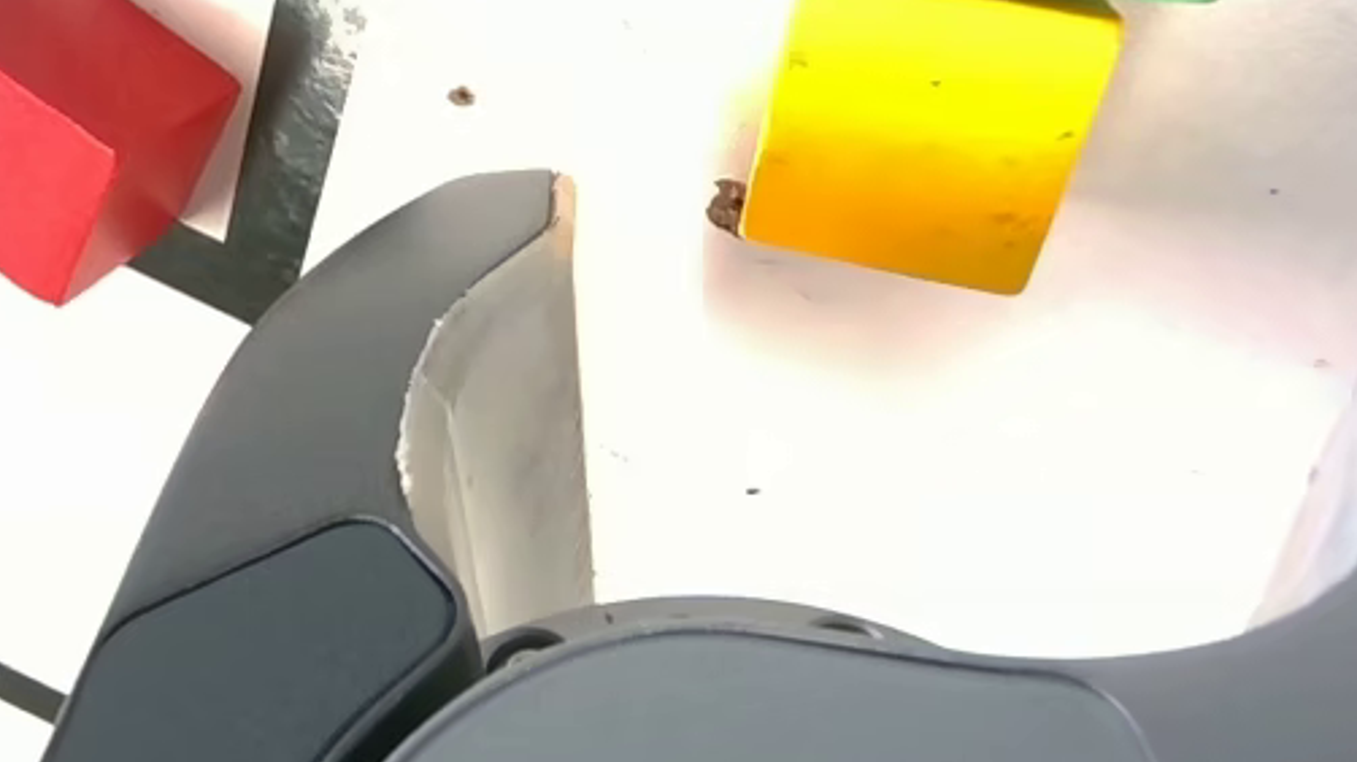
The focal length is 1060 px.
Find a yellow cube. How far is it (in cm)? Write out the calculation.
Pixel: (923, 117)
Edges: (778, 71), (1080, 153)
Apparent size = sqrt((1080 - 778)**2 + (153 - 71)**2) = 313 px
Actual size ~ 4.0 cm
Distance = focal length * actual size / apparent size = 1060 * 4.0 / 313 = 13.5 cm
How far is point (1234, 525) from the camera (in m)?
0.197
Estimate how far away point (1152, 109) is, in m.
0.167
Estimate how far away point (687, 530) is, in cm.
23.2
